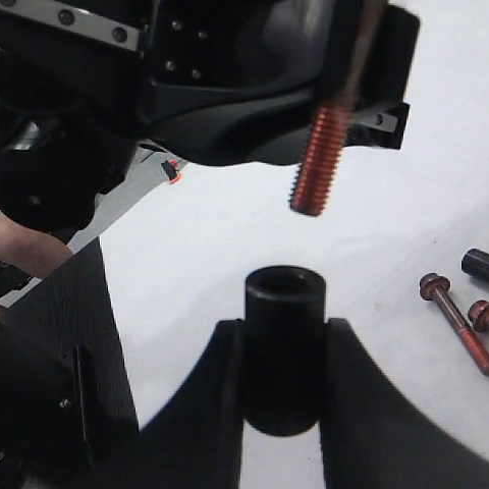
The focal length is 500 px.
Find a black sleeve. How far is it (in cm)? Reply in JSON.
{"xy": [284, 341], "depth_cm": 10.3}
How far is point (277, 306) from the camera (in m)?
0.102
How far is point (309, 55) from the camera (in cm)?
11.1
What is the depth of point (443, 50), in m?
0.537
